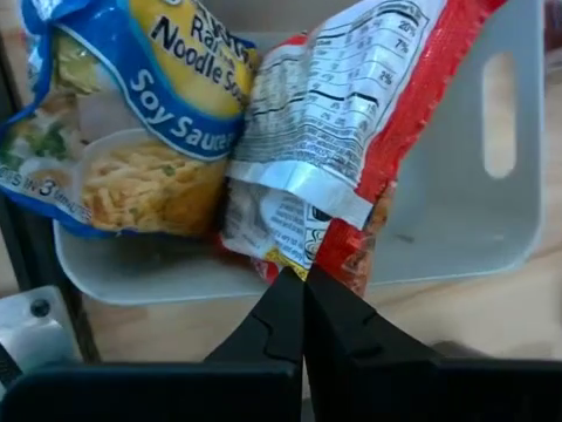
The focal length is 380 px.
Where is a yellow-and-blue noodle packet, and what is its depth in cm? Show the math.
Position in the image: (104, 157)
Edge pixels: (33, 87), (232, 145)
Size in the image = √((232 − 33)² + (145 − 87)²) = 207 px
Real size ≈ 7.1 cm
Distance from the camera = focal length × real size / size in the image = 380 × 7.1 / 207 = 13.0 cm
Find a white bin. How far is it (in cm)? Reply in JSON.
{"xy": [464, 224], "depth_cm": 19.3}
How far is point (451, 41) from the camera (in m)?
0.093
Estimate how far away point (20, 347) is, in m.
0.188
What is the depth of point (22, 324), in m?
0.190
